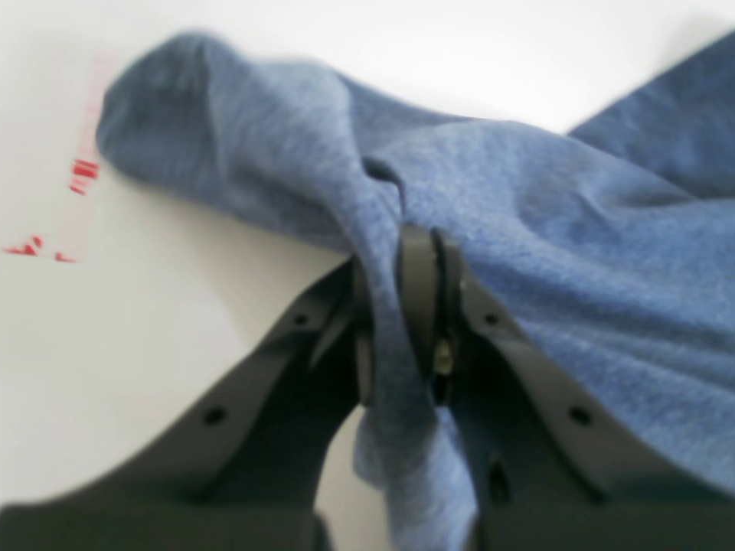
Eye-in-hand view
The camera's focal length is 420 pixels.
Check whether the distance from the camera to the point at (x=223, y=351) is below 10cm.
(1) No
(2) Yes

1

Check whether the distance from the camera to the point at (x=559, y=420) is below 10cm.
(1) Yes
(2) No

1

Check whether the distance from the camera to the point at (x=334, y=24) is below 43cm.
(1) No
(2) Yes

2

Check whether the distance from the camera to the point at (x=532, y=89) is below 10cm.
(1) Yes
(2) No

2

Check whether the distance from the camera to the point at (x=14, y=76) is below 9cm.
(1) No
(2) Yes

1

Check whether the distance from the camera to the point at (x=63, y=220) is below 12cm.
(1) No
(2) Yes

1

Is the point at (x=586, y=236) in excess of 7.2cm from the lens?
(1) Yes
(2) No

1

